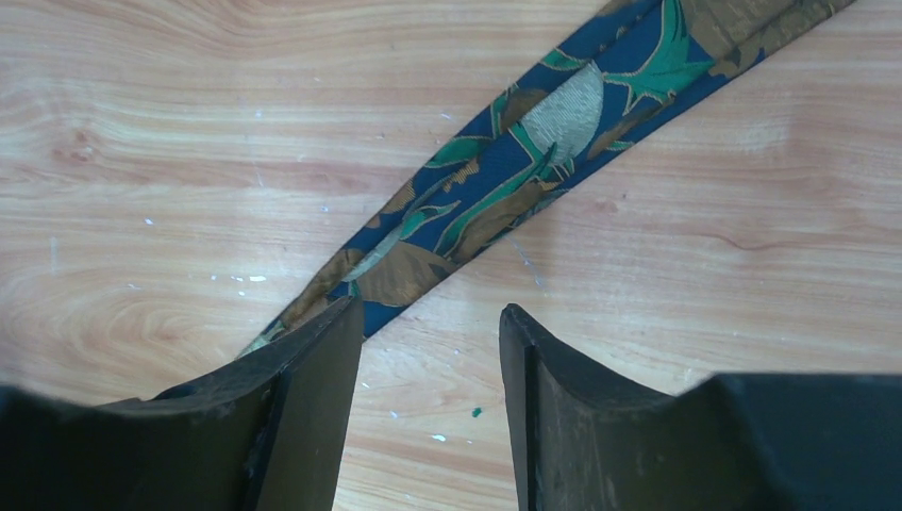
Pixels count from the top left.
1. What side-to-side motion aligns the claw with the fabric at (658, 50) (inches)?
Roughly 3.6 in right.
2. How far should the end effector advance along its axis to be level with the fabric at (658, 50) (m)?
0.098 m ahead.
